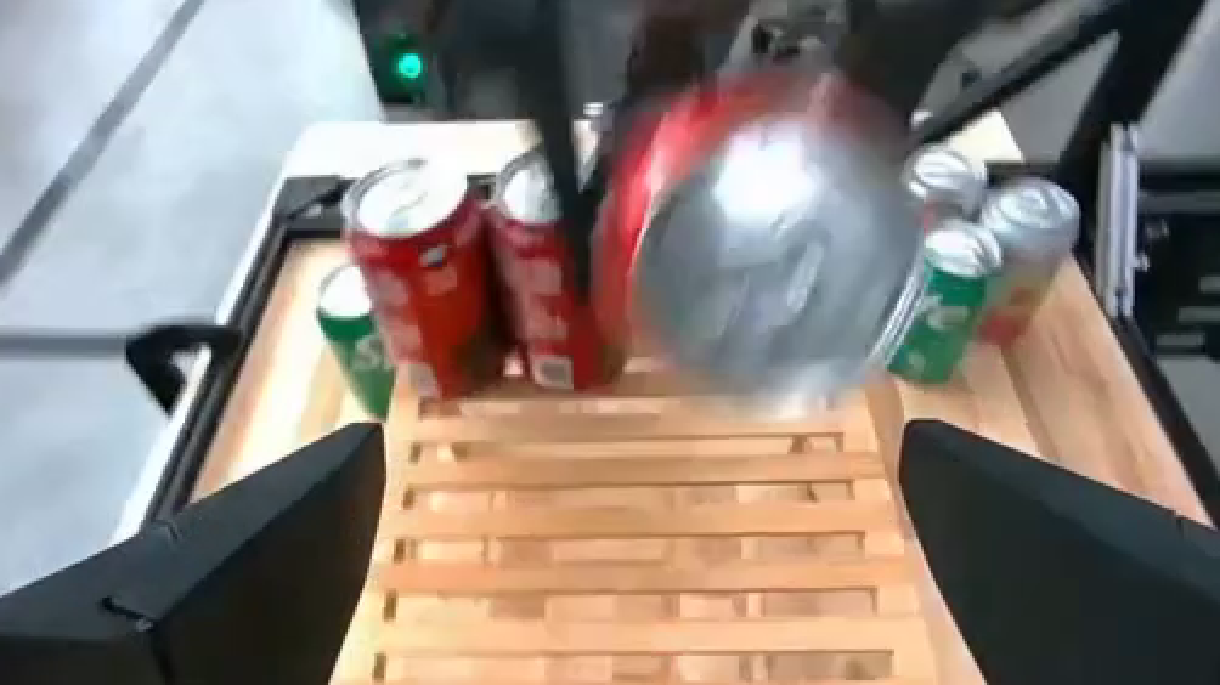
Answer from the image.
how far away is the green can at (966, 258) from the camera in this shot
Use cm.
Depth: 53.5 cm.
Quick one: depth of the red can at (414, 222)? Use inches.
The depth is 13.6 in.
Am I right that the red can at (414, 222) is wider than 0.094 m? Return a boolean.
False
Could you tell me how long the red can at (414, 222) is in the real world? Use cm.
That's around 12.3 cm.
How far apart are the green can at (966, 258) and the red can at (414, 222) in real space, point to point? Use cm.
About 38.7 cm.
